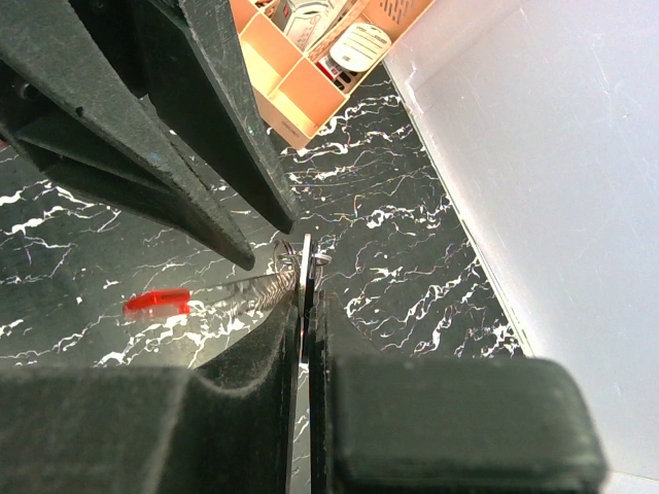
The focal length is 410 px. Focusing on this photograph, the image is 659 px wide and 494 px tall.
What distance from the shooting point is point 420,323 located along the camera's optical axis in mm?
650

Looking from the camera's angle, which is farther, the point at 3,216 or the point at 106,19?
the point at 3,216

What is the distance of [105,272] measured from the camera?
456 mm

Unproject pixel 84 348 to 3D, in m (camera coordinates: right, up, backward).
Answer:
(-0.262, -0.104, -0.429)

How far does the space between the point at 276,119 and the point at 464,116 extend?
1.111ft

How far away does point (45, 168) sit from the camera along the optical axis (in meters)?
0.136

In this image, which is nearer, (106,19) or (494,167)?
(106,19)

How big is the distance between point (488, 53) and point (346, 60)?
227mm

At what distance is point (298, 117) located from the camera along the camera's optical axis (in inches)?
24.72

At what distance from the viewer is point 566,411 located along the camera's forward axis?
0.032 meters

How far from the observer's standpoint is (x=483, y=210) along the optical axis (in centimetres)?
74.7

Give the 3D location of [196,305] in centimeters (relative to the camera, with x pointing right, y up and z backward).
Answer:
(-16.4, -6.6, -49.4)

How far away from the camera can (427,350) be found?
2.115 feet

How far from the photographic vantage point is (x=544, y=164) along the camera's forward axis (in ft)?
2.092

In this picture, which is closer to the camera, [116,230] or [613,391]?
[116,230]

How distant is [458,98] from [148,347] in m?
0.622

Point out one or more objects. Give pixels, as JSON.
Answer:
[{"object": "tag", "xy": [157, 302]}]

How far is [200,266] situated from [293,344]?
425 mm
